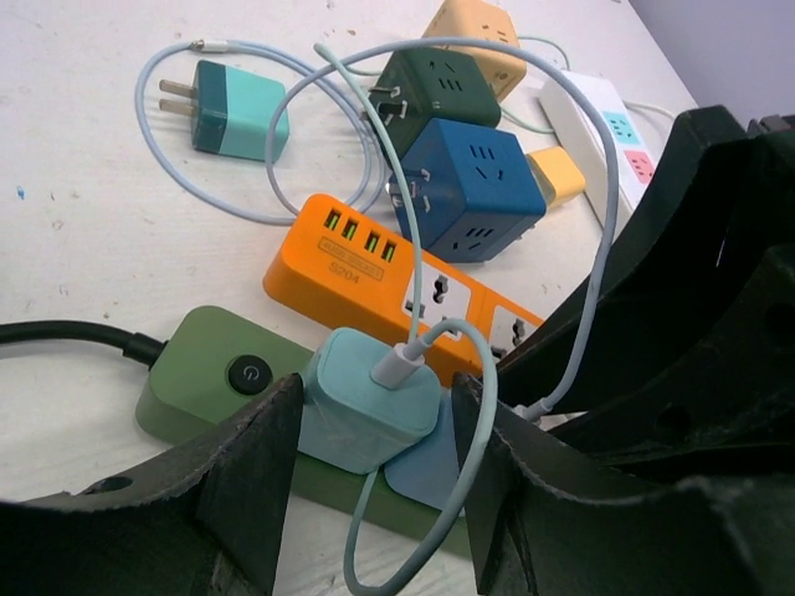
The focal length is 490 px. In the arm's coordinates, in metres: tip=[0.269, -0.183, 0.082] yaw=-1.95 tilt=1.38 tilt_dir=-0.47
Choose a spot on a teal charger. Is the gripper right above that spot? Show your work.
Teal charger: pixel (357, 422)
Going straight down, the gripper lands at: (378, 381)
Offset right in the picture ≈ -0.003 m
Offset up in the picture ≈ -0.011 m
Picture right, in the arm's axes = (cos(yaw), sin(yaw)) = (cos(-1.95), sin(-1.95)) = (-0.370, -0.929)
Picture up, in the arm's axes = (-sin(yaw), cos(yaw)) = (0.929, -0.370)
Move = offset right * picture right + offset up * picture up = -0.003 * (-0.370, -0.929) + (-0.011) * (0.929, -0.370) = (-0.009, 0.007) m
New position = tip + move = (0.269, -0.183) + (-0.009, 0.007) = (0.260, -0.176) m
Distance to move = sqrt((-0.009)^2 + 0.007^2) = 0.011 m
Lined up (within 0.02 m)? 0.011 < 0.02, so yes
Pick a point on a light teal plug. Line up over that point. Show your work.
Light teal plug: pixel (232, 104)
Going straight down, the gripper lands at: (378, 381)
Offset right in the picture ≈ -0.060 m
Offset up in the picture ≈ 0.148 m
Picture right, in the arm's axes = (cos(yaw), sin(yaw)) = (cos(-1.95), sin(-1.95)) = (-0.370, -0.929)
Picture up, in the arm's axes = (-sin(yaw), cos(yaw)) = (0.929, -0.370)
Move = offset right * picture right + offset up * picture up = -0.060 * (-0.370, -0.929) + 0.148 * (0.929, -0.370) = (0.160, 0.001) m
New position = tip + move = (0.269, -0.183) + (0.160, 0.001) = (0.429, -0.182) m
Distance to move = sqrt(0.160^2 + 0.001^2) = 0.160 m
Already lined up (within 0.02 m)? 0.160 >= 0.02, so no
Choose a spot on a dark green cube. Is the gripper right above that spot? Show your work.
Dark green cube: pixel (426, 83)
Going straight down, the gripper lands at: (378, 381)
Offset right in the picture ≈ 0.034 m
Offset up in the picture ≈ 0.187 m
Picture right, in the arm's axes = (cos(yaw), sin(yaw)) = (cos(-1.95), sin(-1.95)) = (-0.370, -0.929)
Picture up, in the arm's axes = (-sin(yaw), cos(yaw)) = (0.929, -0.370)
Move = offset right * picture right + offset up * picture up = 0.034 * (-0.370, -0.929) + 0.187 * (0.929, -0.370) = (0.161, -0.101) m
New position = tip + move = (0.269, -0.183) + (0.161, -0.101) = (0.430, -0.284) m
Distance to move = sqrt(0.161^2 + (-0.101)^2) = 0.190 m
Lined up (within 0.02 m)? 0.190 >= 0.02, so no
